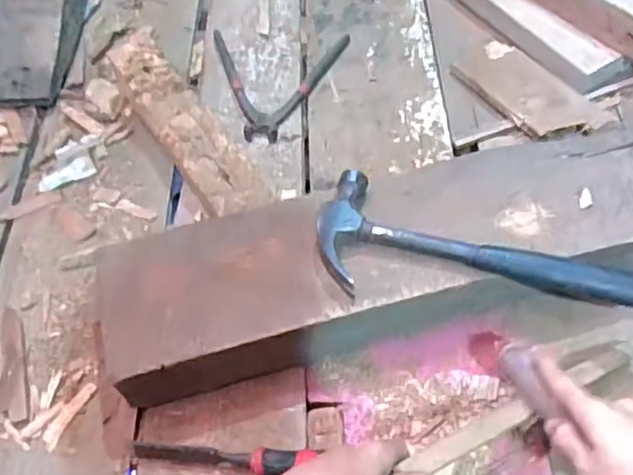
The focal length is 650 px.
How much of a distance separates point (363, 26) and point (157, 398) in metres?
0.602

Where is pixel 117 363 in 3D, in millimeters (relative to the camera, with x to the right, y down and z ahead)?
(-175, 111, 583)

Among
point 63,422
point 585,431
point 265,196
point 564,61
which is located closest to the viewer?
point 585,431

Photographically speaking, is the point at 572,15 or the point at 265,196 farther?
the point at 572,15

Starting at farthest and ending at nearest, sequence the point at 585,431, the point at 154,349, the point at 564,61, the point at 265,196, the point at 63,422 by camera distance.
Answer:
the point at 564,61 → the point at 265,196 → the point at 63,422 → the point at 154,349 → the point at 585,431

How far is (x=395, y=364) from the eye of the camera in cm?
63.8

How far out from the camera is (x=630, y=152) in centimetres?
64.6

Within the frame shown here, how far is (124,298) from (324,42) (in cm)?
49.5

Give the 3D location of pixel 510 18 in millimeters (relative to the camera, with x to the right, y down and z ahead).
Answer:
(272, -307, 893)

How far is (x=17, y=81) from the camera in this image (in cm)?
86.2

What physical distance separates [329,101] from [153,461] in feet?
1.574

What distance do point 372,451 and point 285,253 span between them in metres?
0.234

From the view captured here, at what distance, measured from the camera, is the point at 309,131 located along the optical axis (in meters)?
0.820

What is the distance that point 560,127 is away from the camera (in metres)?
0.773

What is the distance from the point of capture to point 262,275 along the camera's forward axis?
60.8cm

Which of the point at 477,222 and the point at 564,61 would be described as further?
the point at 564,61

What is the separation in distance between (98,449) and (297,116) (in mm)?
450

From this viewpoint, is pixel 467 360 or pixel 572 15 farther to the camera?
pixel 572 15

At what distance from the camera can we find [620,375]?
622mm

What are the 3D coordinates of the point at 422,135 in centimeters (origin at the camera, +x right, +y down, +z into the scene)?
(13.3, -12.7, 80.3)

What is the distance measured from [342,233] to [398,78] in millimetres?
347

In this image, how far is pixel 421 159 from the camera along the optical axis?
780 mm

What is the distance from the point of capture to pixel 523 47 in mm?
884
